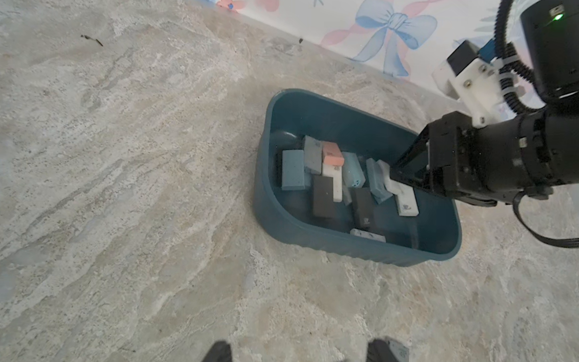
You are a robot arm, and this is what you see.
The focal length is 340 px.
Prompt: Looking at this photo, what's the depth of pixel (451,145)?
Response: 28.2 cm.

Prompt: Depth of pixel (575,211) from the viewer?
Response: 65.6 cm.

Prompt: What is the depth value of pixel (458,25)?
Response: 55.4 cm.

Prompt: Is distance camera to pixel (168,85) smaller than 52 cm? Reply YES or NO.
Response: YES.

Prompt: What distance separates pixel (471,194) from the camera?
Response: 28.3 cm.

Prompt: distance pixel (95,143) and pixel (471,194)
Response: 34.4 cm.

